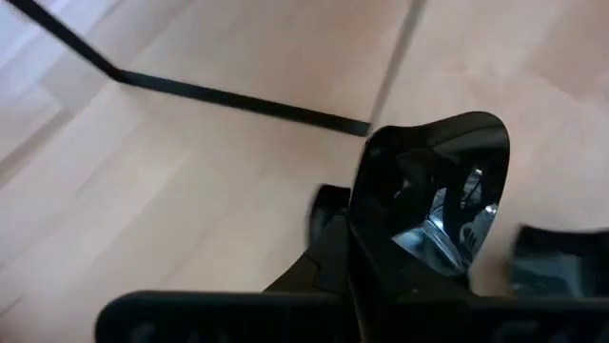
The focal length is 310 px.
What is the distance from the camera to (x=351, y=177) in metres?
0.220

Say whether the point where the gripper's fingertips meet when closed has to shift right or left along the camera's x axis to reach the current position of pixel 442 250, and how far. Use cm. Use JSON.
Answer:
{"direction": "right", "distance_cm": 5.7}

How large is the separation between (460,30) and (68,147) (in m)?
0.314

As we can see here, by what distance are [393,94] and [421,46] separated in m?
0.047

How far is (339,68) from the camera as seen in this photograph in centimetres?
23.6

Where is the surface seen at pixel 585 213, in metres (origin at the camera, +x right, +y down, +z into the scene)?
(0.188, 0.026, 0.206)

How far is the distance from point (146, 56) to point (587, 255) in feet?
1.080

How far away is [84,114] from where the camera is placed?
234mm

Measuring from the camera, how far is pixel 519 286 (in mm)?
181

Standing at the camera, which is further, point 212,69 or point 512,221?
point 212,69

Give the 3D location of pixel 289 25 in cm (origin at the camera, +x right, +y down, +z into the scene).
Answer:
(-1.4, -11.9, 24.4)

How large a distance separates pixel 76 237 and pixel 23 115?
108 mm

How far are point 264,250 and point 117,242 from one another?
0.340 feet

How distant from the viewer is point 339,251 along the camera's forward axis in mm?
75

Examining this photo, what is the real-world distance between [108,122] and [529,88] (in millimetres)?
318

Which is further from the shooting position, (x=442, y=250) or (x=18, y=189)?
(x=18, y=189)

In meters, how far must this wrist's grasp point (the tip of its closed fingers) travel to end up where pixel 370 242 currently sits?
0.032

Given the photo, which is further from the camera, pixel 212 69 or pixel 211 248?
pixel 212 69

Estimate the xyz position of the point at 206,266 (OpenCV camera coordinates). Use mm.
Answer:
(-68, 62, 209)

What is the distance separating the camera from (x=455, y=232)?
0.502 ft

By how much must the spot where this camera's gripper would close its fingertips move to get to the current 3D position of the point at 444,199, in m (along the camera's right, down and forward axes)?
(0.056, -0.007, 0.038)

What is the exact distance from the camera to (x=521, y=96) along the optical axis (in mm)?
226

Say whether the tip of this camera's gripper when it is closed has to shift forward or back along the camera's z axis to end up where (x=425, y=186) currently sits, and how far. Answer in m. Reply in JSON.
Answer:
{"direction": "forward", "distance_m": 0.033}

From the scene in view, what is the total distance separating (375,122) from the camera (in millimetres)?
227

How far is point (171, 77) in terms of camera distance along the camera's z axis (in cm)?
23.9

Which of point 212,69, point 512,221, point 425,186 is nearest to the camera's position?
point 425,186

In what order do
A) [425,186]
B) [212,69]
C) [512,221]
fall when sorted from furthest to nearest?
[212,69], [512,221], [425,186]
